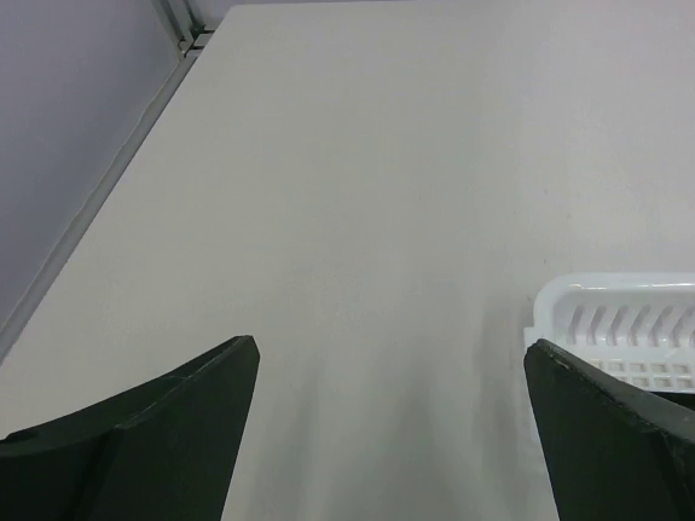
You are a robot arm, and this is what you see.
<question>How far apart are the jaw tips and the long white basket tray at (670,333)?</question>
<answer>159 millimeters.</answer>
